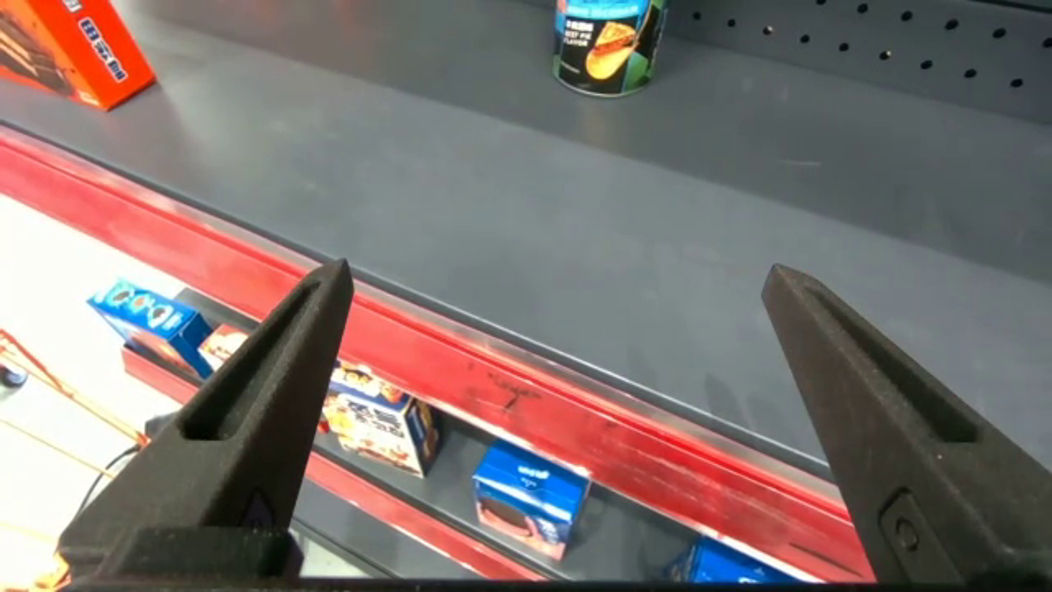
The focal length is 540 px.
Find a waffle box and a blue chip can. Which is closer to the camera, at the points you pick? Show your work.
Waffle box: pixel (531, 494), depth ≈ 46.4 cm
Blue chip can: pixel (609, 30), depth ≈ 32.9 cm
Depths: 32.9 < 46.4
Answer: blue chip can
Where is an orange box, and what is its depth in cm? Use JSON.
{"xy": [71, 55], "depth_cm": 31.0}
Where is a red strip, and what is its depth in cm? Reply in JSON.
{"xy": [648, 461], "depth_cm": 25.1}
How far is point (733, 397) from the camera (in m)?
0.239
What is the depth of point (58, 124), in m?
0.323
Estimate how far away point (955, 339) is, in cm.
26.7
